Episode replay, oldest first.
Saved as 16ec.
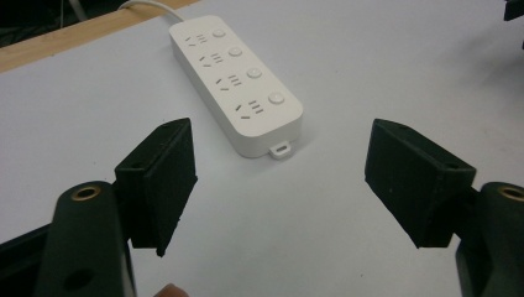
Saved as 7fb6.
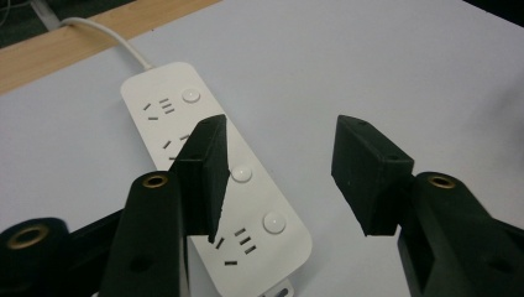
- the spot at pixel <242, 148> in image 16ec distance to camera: 24.3cm
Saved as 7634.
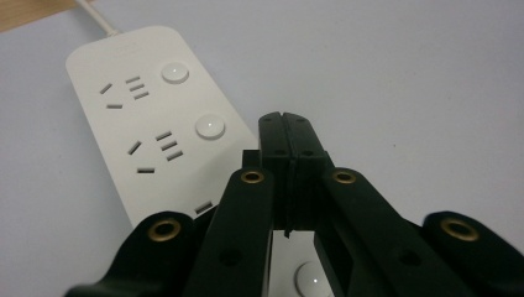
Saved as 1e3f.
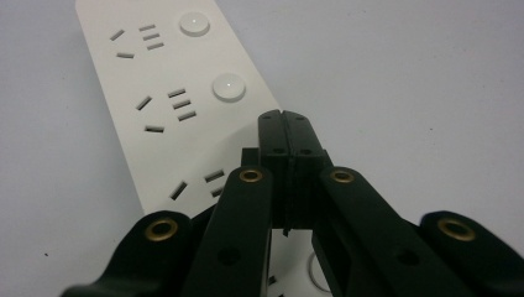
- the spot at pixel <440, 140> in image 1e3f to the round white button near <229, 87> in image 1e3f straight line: 13.0cm
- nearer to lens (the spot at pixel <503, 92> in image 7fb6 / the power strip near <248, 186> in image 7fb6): the power strip near <248, 186> in image 7fb6
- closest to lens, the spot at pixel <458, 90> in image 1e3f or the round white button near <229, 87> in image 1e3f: the round white button near <229, 87> in image 1e3f
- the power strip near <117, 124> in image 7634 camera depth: 13.3cm
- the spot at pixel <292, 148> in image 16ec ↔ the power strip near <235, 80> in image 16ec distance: 8.9cm
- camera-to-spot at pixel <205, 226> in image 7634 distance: 7.0cm
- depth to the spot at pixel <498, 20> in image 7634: 28.8cm
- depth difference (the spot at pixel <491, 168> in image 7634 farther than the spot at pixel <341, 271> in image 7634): 11.8cm
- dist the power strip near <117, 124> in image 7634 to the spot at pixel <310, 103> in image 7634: 12.8cm
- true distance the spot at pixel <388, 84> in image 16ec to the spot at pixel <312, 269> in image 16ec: 23.3cm
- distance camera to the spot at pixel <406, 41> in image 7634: 25.1cm
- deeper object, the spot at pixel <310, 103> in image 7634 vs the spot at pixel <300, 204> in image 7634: the spot at pixel <310, 103> in image 7634
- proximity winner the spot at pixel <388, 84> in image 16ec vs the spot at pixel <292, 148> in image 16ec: the spot at pixel <292, 148> in image 16ec
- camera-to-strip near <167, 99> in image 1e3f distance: 11.6cm
